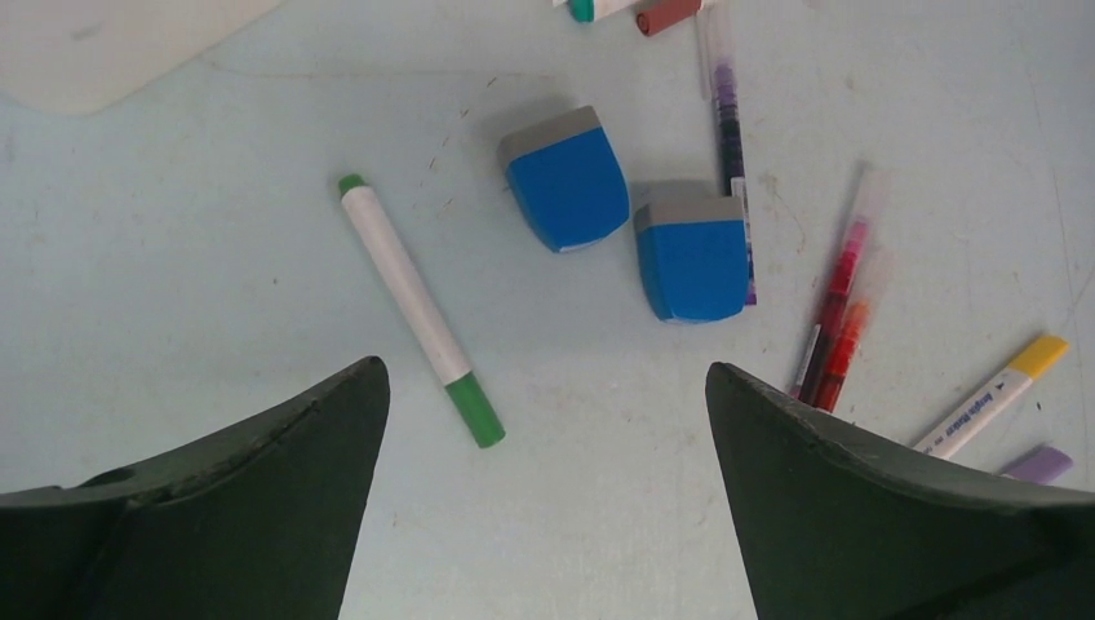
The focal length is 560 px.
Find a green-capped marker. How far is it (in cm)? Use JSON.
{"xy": [363, 207], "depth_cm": 22.0}
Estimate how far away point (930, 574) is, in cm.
6.3
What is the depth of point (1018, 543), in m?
0.05
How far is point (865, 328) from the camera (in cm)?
26.5
